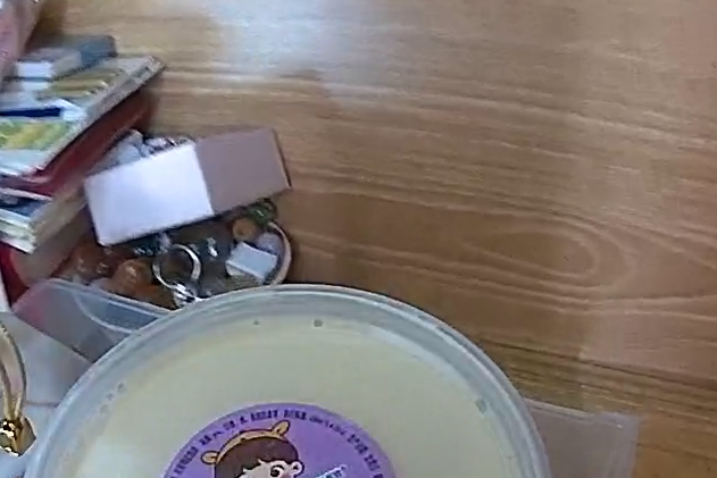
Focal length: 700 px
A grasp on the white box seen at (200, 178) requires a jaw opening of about 3 cm.
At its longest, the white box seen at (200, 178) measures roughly 10 cm.
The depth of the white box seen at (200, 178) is 30 cm.
